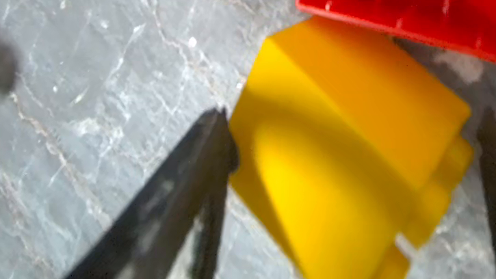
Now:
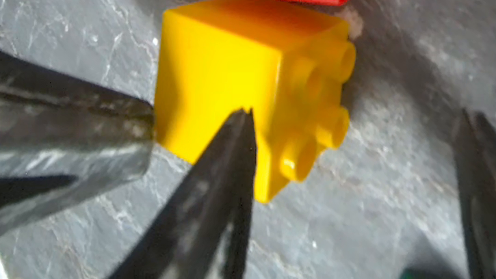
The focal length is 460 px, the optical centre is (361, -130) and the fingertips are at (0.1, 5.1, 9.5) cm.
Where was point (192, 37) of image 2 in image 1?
[314, 79]
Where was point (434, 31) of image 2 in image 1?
out of view
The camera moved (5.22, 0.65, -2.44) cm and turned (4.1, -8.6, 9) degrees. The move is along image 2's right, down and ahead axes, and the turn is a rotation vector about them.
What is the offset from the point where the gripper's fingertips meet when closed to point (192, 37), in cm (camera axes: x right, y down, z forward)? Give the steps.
Match in image 1: (314, 79)
Lens distortion: small
Corrected for the turn = (314, 79) rotated by (-4.1, 8.6, -9) degrees = (420, 120)
Disparity in x = 420 - 192 = 228 px
Pixels from centre = 420 - 361 = 59 px
Depth = (focal length × move right - pixels from centre × move ahead) / disparity = (460 × 5.22 - 59 × (-2.44)) / 228 = (2401.2 - (-143.96)) / 228 = 2545.16 / 228 = 11.2 cm
Right of the camera ≈ -4.1 cm
Down from the camera ≈ 3.8 cm
Offset = (right, down, depth) - fingertips = (-4.1, 3.8, 11.2) - (0.1, 5.1, 9.5) = (-4.2, -1.3, 1.7) cm
Would the fingertips close on that exact spot? no
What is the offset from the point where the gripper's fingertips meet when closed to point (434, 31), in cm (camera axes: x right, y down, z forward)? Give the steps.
Match in image 1: out of view, so can't triangulate
Depth ≈ 11.7 cm
Right of the camera ≈ 1.8 cm
Down from the camera ≈ 3.8 cm
Offset = (right, down, depth) - fingertips = (1.8, 3.8, 11.7) - (0.1, 5.1, 9.5) = (1.7, -1.3, 2.2) cm
Would the fingertips close on that exact spot? no
